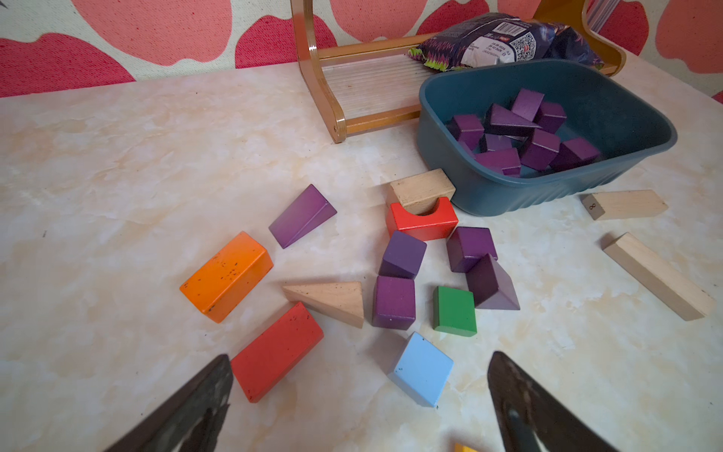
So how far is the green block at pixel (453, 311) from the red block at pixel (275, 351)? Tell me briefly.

Straight line: 13.6 cm.

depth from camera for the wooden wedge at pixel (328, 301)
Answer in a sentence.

It's roughly 18.4 cm from the lens.

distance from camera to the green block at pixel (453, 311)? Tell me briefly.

19.9 cm, roughly.

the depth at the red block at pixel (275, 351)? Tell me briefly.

Estimated at 17.7 cm.

